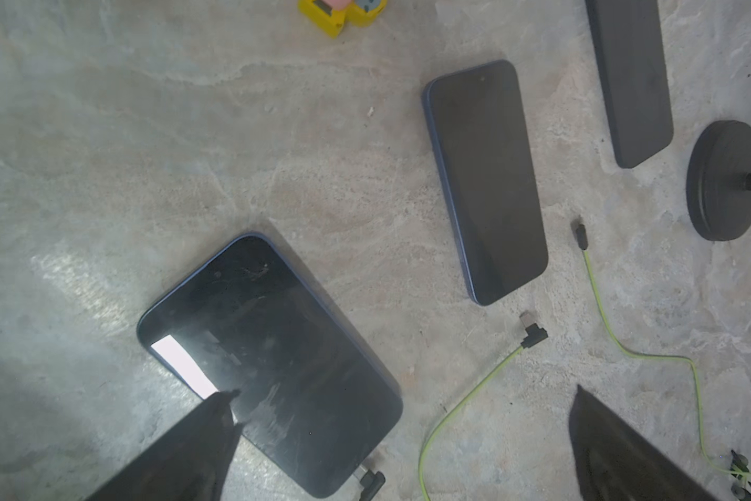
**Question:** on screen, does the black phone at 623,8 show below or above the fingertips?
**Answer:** above

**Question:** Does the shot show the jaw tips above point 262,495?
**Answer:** yes

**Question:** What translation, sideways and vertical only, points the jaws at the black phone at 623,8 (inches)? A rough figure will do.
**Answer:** 7 right and 3 up

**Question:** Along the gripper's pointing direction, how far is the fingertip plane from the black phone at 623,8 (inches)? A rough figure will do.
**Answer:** 10

